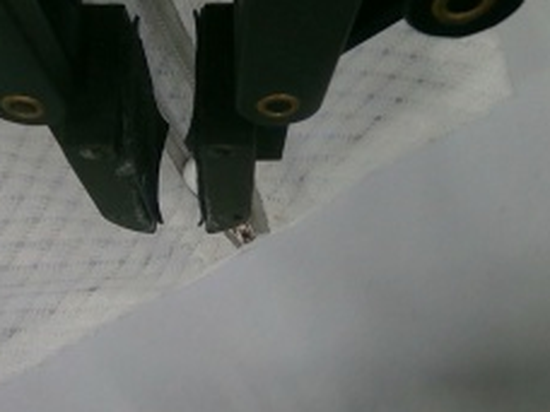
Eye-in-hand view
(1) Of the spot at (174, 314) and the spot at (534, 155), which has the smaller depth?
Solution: the spot at (174, 314)
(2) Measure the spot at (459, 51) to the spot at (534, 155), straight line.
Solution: roughly 0.053 m
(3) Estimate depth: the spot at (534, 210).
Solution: roughly 0.201 m
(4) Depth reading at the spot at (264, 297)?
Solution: roughly 0.174 m
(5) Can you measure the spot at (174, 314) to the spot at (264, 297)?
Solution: roughly 0.030 m
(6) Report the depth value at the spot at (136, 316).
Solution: roughly 0.160 m
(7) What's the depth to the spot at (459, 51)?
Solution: roughly 0.159 m
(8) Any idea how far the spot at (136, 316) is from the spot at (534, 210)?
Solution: roughly 0.146 m
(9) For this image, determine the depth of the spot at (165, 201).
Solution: roughly 0.139 m
